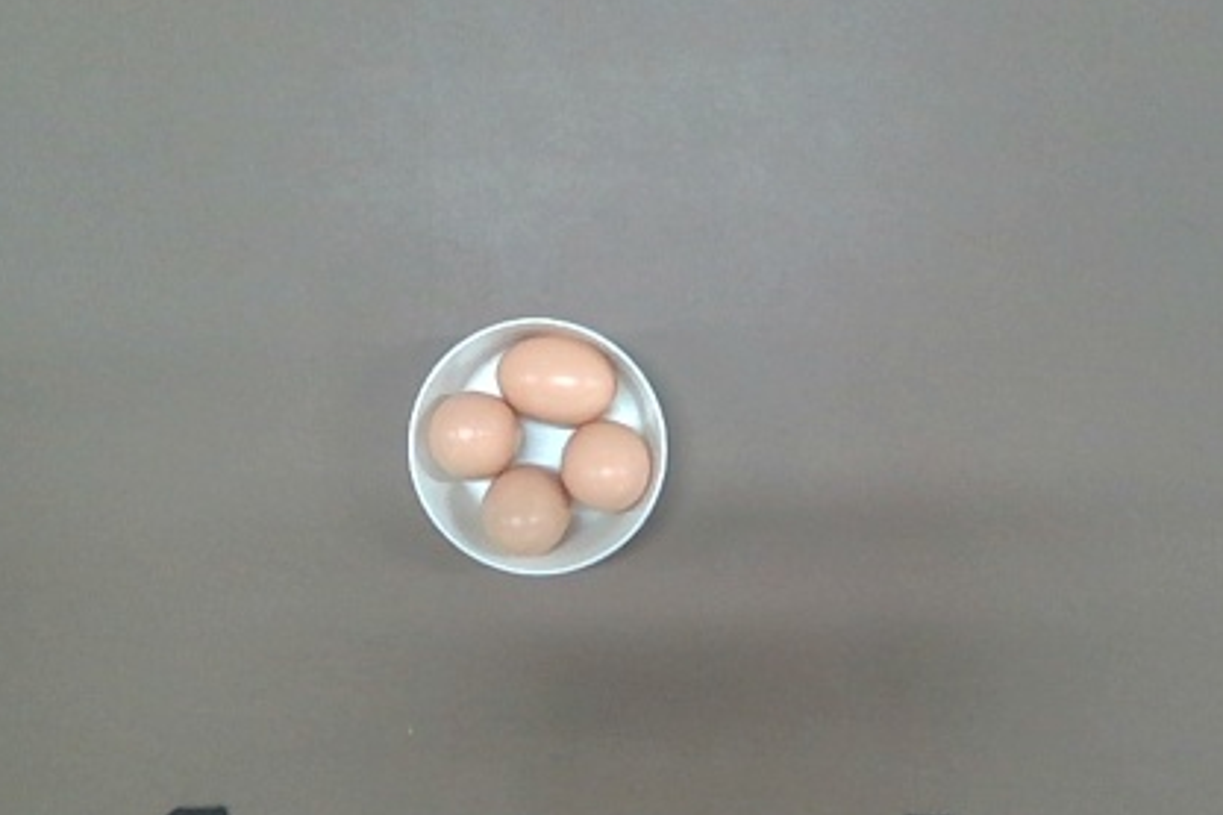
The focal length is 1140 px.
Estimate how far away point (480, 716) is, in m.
0.586
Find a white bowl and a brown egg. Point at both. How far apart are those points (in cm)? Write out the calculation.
White bowl: pixel (451, 504), depth ≈ 53.9 cm
Brown egg: pixel (607, 460), depth ≈ 52.0 cm
Gap in the image plane ≈ 7.7 cm
Depth gap = 53.9 - 52.0 = 1.9 cm
Straight-line distance = √(gap in the image plane² + depth gap²) = √(7.7² + 1.9²) = 7.9 cm
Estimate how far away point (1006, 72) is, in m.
0.545
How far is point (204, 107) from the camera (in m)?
0.554
